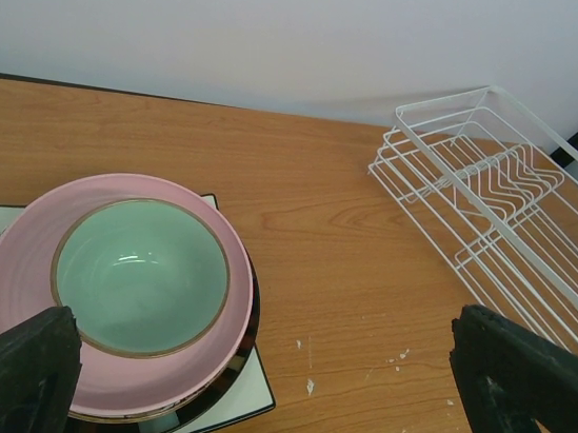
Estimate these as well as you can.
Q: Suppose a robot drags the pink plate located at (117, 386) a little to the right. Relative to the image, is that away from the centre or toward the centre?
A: toward the centre
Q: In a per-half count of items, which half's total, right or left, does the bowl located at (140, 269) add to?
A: left
